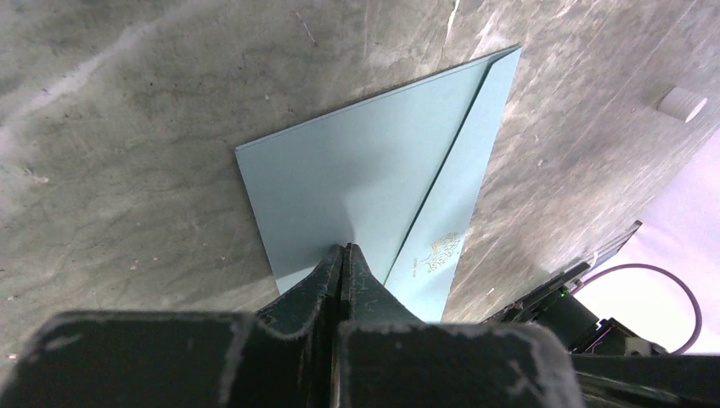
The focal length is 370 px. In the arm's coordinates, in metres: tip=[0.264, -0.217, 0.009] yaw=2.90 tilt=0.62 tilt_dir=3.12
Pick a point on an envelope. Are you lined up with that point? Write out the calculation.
Envelope: at (363, 178)
Going straight down, the gripper lands at: (340, 244)
Offset right in the picture ≈ 0.009 m
Offset up in the picture ≈ 0.033 m
Picture right, in the arm's axes = (cos(yaw), sin(yaw)) = (cos(2.90), sin(2.90)) = (-0.971, 0.239)
Picture up, in the arm's axes = (-sin(yaw), cos(yaw)) = (-0.239, -0.971)
Move = offset right × picture right + offset up × picture up = 0.009 × (-0.971, 0.239) + 0.033 × (-0.239, -0.971) = (-0.017, -0.030) m
New position = tip + move = (0.264, -0.217) + (-0.017, -0.030) = (0.247, -0.247) m
Length of the move = √((-0.017)² + (-0.030)²) = 0.034 m
Lined up (within 0.02 m)? 0.034 ≥ 0.02, so no
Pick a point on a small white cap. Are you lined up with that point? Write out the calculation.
Small white cap: at (681, 105)
Going straight down, the gripper lands at: (340, 244)
Offset right in the picture ≈ 0.286 m
Offset up in the picture ≈ -0.015 m (measured parallel to the ground, though from here the point appears above the landing spot)
Picture right, in the arm's axes = (cos(yaw), sin(yaw)) = (cos(2.90), sin(2.90)) = (-0.971, 0.239)
Picture up, in the arm's axes = (-sin(yaw), cos(yaw)) = (-0.239, -0.971)
Move = offset right × picture right + offset up × picture up = 0.286 × (-0.971, 0.239) + (-0.015) × (-0.239, -0.971) = (-0.274, 0.083) m
New position = tip + move = (0.264, -0.217) + (-0.274, 0.083) = (-0.010, -0.134) m
Length of the move = √((-0.274)² + 0.083²) = 0.286 m
Lined up (within 0.02 m)? 0.286 ≥ 0.02, so no
